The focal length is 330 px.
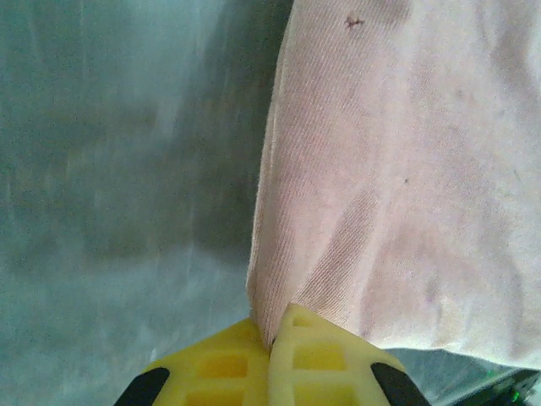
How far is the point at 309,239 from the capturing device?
0.116 metres

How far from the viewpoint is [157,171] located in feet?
0.314

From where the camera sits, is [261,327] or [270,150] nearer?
[261,327]

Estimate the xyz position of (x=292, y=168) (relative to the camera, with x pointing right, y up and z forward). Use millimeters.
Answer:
(8, 11, 103)

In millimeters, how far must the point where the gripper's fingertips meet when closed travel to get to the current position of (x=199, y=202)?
43

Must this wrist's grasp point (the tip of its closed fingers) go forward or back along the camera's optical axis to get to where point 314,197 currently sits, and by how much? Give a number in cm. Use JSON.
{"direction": "forward", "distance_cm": 1.9}

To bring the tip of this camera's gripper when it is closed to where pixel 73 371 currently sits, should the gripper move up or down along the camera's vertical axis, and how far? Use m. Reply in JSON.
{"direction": "down", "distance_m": 0.021}

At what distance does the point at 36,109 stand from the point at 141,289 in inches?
2.41

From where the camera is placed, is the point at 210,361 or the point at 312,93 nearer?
the point at 210,361

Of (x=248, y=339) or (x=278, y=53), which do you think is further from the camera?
(x=278, y=53)

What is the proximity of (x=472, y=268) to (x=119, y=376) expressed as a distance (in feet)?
0.596

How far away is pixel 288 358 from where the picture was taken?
0.220ft

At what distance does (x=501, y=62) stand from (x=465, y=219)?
2.91 inches

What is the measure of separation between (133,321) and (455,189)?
15.0 centimetres

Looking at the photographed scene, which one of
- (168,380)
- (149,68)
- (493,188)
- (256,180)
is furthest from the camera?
(493,188)

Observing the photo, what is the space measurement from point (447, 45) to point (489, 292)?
147mm

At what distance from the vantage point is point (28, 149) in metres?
0.079

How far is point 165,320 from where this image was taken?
11.9 cm

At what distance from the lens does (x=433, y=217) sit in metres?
0.157

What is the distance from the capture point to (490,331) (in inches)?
8.09

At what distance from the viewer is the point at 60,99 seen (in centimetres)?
7.8

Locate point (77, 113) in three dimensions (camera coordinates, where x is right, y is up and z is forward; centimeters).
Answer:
(-4.6, 2.2, 8.0)

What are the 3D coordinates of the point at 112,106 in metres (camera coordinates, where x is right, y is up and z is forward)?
(-0.039, 0.025, 0.083)

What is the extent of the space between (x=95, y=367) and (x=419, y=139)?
0.488 ft

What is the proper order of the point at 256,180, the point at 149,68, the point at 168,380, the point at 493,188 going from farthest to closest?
1. the point at 493,188
2. the point at 256,180
3. the point at 149,68
4. the point at 168,380

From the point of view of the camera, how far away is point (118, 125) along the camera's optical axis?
0.282 feet

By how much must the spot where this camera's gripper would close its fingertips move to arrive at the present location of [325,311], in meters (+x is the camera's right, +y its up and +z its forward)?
(0.022, -0.008, 0.038)
